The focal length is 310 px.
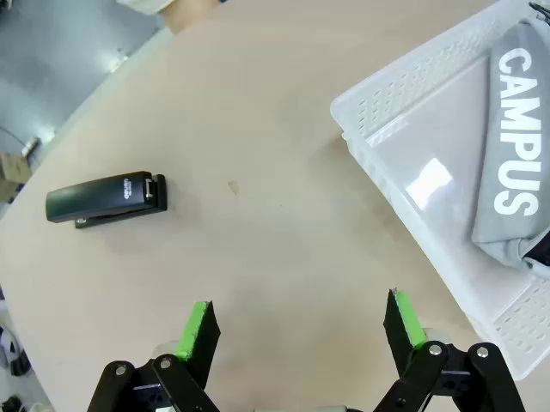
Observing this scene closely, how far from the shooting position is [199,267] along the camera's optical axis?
0.257 m

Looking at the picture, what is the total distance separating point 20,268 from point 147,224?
23.0 centimetres

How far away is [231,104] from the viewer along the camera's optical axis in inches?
10.71

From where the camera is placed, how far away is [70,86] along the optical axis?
148.4 centimetres

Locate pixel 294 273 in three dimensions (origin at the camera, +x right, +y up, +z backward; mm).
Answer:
(15, -49, -242)

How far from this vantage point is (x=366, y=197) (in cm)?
23.9

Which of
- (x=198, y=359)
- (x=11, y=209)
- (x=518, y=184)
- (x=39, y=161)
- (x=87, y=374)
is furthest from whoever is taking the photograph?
(x=39, y=161)

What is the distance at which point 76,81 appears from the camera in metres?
1.479

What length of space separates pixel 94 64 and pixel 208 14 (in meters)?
1.655

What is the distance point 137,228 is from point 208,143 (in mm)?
104

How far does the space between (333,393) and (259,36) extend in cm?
33.5

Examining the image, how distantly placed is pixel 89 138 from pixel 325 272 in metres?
0.289

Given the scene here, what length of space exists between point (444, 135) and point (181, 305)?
268mm

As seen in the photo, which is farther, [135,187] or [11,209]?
[11,209]

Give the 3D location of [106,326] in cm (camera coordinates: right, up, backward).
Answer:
(-17.0, -11.8, -26.9)

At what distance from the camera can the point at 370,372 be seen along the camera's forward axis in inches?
8.64

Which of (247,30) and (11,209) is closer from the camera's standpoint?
(247,30)

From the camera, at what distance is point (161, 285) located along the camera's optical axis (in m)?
0.262

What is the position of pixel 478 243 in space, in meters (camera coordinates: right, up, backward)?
(0.161, -0.026, -0.210)

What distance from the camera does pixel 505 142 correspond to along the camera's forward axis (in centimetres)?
21.3

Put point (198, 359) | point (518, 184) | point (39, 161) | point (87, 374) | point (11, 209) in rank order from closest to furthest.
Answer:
1. point (198, 359)
2. point (518, 184)
3. point (87, 374)
4. point (11, 209)
5. point (39, 161)

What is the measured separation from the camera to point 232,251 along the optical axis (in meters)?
0.254

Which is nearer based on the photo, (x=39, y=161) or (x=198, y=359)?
(x=198, y=359)
